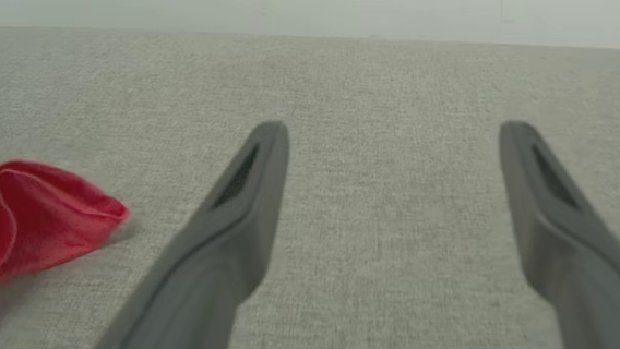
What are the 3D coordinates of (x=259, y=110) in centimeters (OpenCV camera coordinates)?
(-3.0, -3.9, 32.5)

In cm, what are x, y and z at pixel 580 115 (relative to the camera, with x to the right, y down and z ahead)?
(17.2, -3.7, 31.8)

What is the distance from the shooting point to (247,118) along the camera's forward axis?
1.049ft

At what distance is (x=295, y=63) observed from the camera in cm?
38.1

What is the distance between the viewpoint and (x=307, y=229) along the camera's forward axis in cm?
25.0

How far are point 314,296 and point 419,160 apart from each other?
99 mm

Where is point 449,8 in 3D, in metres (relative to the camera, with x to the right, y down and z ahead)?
(0.158, -0.190, 0.580)

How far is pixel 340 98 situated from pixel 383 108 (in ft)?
0.095

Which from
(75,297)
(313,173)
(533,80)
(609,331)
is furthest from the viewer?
(533,80)

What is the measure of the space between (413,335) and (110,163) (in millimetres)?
176

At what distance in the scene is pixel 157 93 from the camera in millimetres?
346

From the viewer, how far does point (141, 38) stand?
43.0 cm

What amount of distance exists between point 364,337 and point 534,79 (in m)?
0.239

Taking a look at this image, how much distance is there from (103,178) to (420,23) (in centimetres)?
42.8

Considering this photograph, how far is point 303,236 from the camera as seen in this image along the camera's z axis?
24.7 centimetres

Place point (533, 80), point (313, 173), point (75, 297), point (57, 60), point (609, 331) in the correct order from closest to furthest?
point (609, 331) < point (75, 297) < point (313, 173) < point (533, 80) < point (57, 60)

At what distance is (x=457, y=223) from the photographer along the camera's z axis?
0.250 meters

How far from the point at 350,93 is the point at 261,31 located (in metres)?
0.322

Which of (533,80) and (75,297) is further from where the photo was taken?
(533,80)

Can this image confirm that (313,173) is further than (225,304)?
Yes

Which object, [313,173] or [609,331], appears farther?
[313,173]

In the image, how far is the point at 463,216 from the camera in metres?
0.252

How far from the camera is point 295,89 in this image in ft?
1.133
